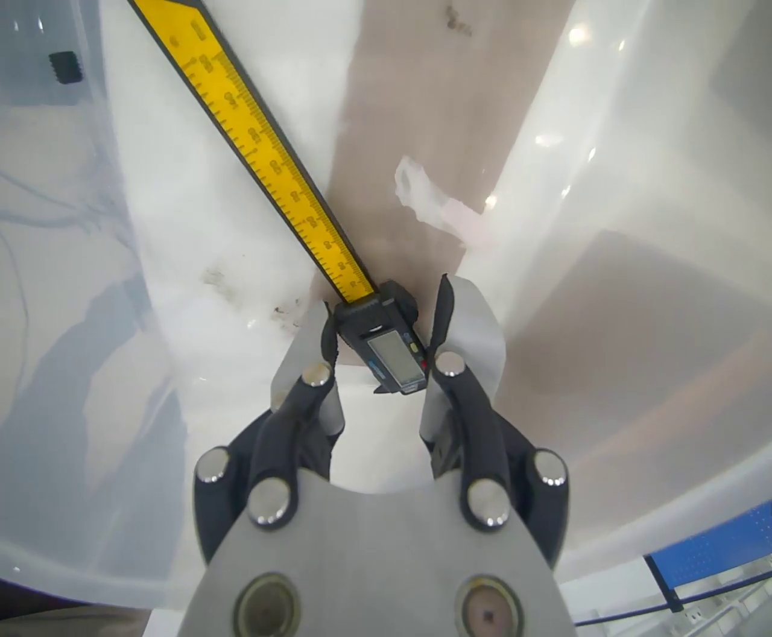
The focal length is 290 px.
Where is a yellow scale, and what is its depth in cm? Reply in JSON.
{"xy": [183, 27], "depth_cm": 6.6}
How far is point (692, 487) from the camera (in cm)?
6.8
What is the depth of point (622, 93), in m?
0.088
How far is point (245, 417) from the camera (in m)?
0.185
